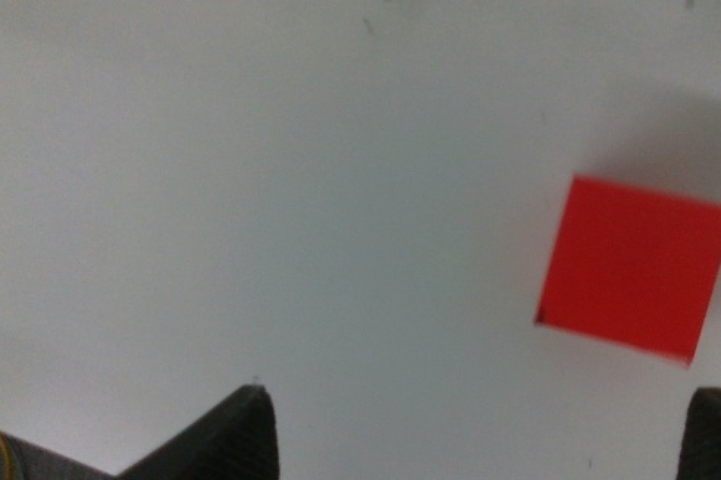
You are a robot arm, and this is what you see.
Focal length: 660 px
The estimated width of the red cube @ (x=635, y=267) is 2 inches.
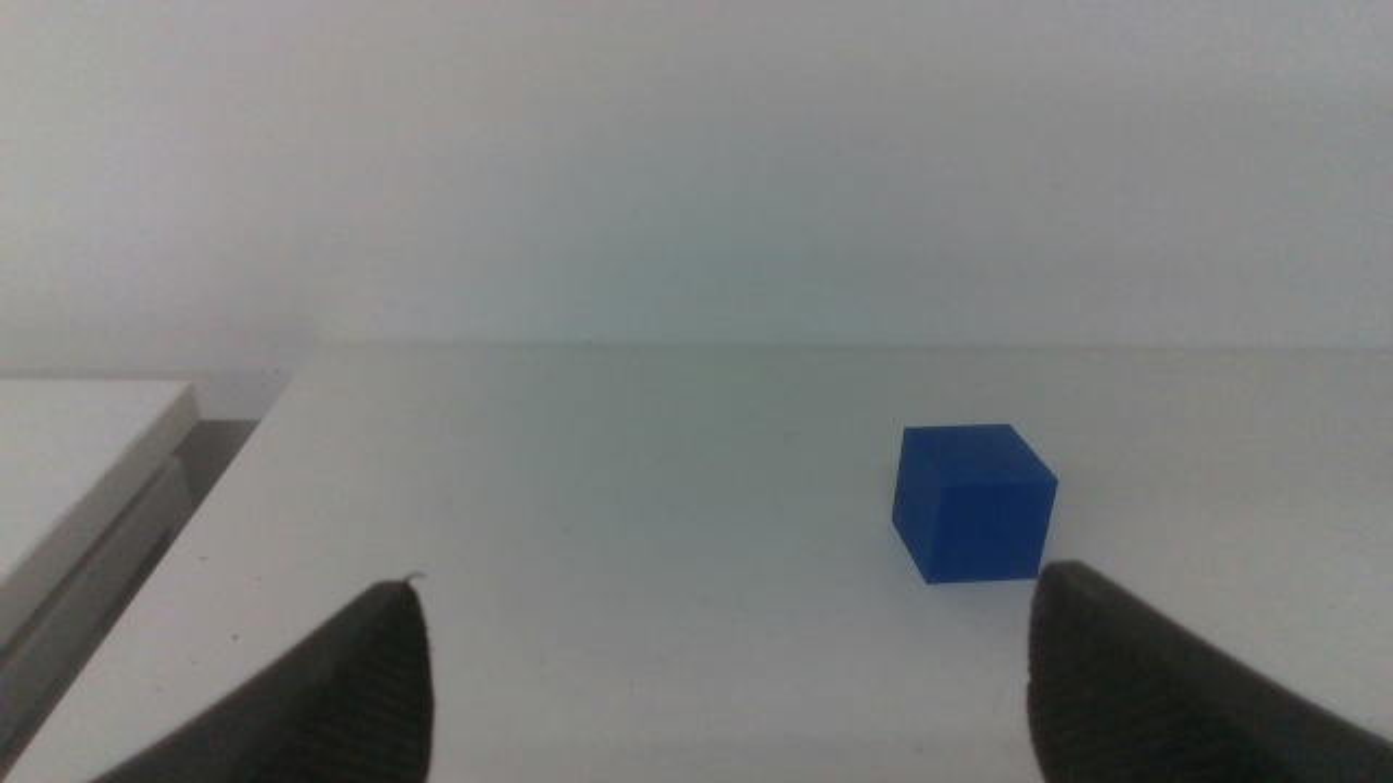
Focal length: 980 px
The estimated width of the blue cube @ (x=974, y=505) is 3 inches.
